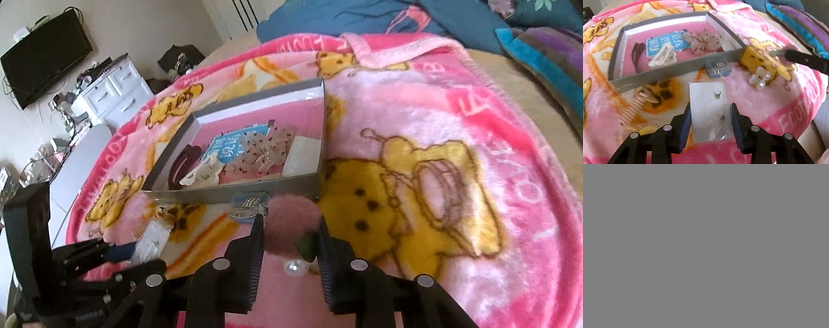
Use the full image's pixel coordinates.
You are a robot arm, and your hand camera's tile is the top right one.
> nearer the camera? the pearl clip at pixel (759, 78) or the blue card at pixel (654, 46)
The pearl clip is the nearer one.
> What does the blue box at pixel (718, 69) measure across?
Something like 3.3 centimeters.
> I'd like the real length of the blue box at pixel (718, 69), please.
around 4.8 centimeters
